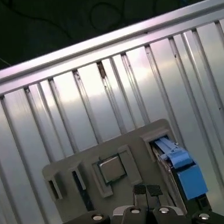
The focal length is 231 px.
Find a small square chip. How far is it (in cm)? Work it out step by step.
Location: (111, 169)
Edge pixels: (107, 159), (116, 179)
Apparent span = sqrt((116 - 107)**2 + (179 - 159)**2) = 22 px
Real span ~ 3.3 cm
Depth = focal length * real span / apparent span = 231 * 3.3 / 22 = 34.6 cm
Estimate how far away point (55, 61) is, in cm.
35.9
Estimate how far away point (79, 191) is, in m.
0.33
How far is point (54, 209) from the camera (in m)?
0.36
